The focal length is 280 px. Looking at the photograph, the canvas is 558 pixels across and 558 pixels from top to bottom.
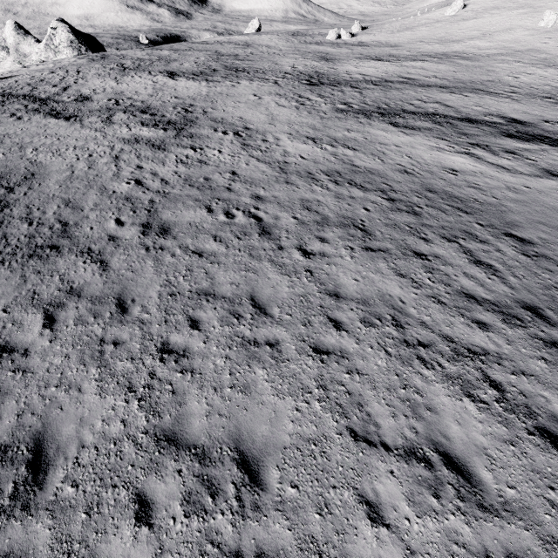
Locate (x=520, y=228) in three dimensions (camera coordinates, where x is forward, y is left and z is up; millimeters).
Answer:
(11664, -10115, 2096)

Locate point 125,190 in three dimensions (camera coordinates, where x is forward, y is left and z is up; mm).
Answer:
(13766, 7593, 4366)

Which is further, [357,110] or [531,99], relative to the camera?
[531,99]

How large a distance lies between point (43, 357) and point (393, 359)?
29.6 ft

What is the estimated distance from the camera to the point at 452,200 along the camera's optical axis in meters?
13.3

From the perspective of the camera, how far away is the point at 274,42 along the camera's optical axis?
228 ft

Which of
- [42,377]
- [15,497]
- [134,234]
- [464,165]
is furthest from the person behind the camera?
[464,165]

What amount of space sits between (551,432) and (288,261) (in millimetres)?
7875

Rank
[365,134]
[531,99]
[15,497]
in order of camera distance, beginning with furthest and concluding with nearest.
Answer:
[531,99], [365,134], [15,497]

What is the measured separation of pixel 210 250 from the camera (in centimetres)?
1039

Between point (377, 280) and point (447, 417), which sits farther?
point (377, 280)

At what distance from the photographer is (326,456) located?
562cm

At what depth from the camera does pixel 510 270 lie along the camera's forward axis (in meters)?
9.75

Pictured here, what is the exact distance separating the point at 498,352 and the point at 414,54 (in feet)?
215

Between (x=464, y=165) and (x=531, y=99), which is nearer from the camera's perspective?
(x=464, y=165)

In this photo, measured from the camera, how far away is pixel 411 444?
580cm

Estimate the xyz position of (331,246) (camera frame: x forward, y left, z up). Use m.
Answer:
(10.66, -2.02, 1.25)

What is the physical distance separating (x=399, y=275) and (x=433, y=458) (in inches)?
217

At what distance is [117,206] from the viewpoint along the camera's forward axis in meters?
12.7

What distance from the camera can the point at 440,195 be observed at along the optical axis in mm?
13711

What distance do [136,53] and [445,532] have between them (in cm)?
7422

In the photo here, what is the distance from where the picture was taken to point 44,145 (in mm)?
18188

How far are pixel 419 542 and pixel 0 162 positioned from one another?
958 inches
